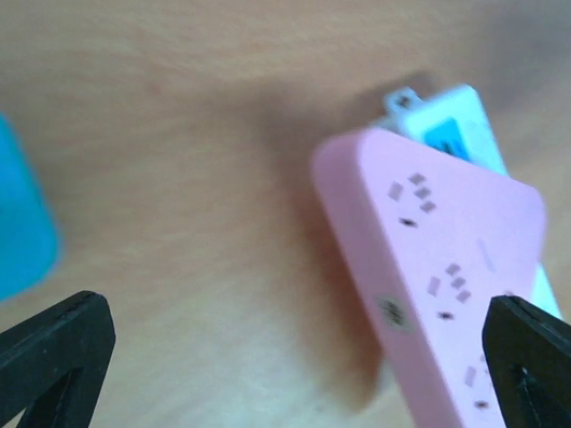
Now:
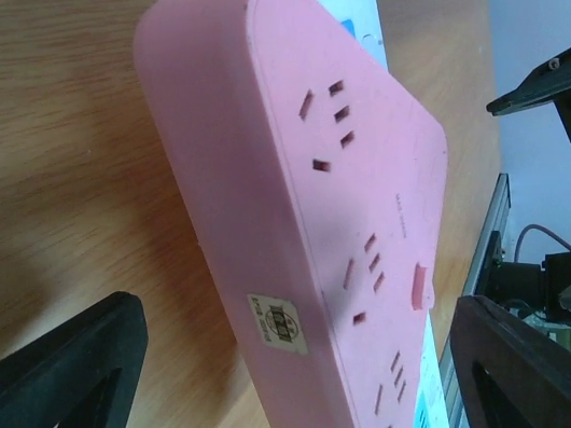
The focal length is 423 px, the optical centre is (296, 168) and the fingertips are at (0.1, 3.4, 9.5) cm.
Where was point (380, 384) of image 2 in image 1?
[471, 366]
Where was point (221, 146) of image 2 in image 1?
[351, 214]
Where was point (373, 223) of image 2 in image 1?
[454, 257]
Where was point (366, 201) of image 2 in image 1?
[447, 243]
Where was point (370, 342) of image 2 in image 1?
[458, 334]
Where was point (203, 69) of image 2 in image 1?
[341, 180]
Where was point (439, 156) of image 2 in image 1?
[532, 211]
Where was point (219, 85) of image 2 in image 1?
[348, 187]
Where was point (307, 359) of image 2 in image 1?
[410, 335]
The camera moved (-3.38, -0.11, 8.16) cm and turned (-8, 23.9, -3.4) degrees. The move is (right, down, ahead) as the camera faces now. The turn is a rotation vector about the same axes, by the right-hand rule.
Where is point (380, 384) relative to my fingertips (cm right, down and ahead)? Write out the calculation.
In image 1: (471, 366)
Lens distortion: small
Without the rotation = (471, 366) rotated by (8, -23.9, 3.4) degrees = (273, 290)
Shift in x = 273 - 380 = -107 px
Pixels from centre = 273 - 296 = -23 px
Depth = (focal length * move right - pixels from centre * move ahead) / shift = (423 * (-3.38) - (-23) * 8.16) / (-107) = (-1429.74 - (-187.68)) / (-107) = -1242.06 / (-107) = 11.6 cm
Right of the camera = (x - centre x) * depth / focal length = (380 - 296) * 11.6 / 423 = 2.3 cm
Down from the camera = (y - centre y) * depth / focal length = (384 - 168) * 11.6 / 423 = 5.9 cm
Offset = (right, down, depth) - fingertips = (2.3, 5.9, 11.6) - (0.1, 3.4, 9.5) = (2.2, 2.5, 2.1) cm
If I closed now, would that point be between the fingertips? no
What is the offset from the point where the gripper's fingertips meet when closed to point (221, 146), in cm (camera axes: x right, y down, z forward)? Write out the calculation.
In image 1: (351, 214)
Lens distortion: small
Without the rotation = (351, 214) rotated by (8, -23.9, 3.4) degrees = (170, 152)
Shift in x = 170 - 221 = -51 px
Pixels from centre = 170 - 296 = -126 px
Depth = (focal length * move right - pixels from centre * move ahead) / shift = (423 * (-3.38) - (-126) * 8.16) / (-51) = (-1429.74 - (-1028.16)) / (-51) = -401.58 / (-51) = 7.9 cm
Right of the camera = (x - centre x) * depth / focal length = (221 - 296) * 7.9 / 423 = -1.4 cm
Down from the camera = (y - centre y) * depth / focal length = (146 - 168) * 7.9 / 423 = -0.4 cm
Offset = (right, down, depth) - fingertips = (-1.4, -0.4, 7.9) - (0.1, 3.4, 9.5) = (-1.5, -3.8, -1.6) cm
If I closed now, would that point be between the fingertips? no
